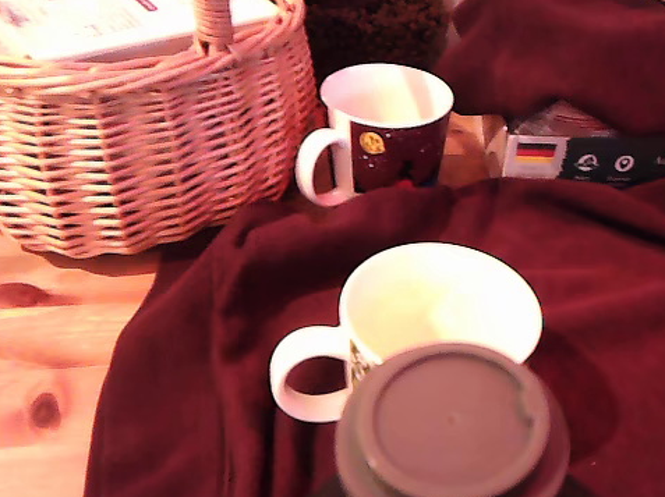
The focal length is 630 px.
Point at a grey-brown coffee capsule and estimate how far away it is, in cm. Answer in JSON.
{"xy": [451, 435], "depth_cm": 9.3}
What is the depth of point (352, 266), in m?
0.366
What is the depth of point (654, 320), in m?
0.366
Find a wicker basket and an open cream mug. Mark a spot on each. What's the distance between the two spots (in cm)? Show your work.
Wicker basket: pixel (137, 137), depth ~ 32.0 cm
Open cream mug: pixel (439, 309), depth ~ 30.3 cm
Gap in the image plane ~ 17.6 cm
Depth gap = 32.0 - 30.3 = 1.7 cm
Straight-line distance = sqrt(gap in the image plane**2 + depth gap**2) = sqrt(17.6**2 + 1.7**2) = 17.7 cm
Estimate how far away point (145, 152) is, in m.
0.327
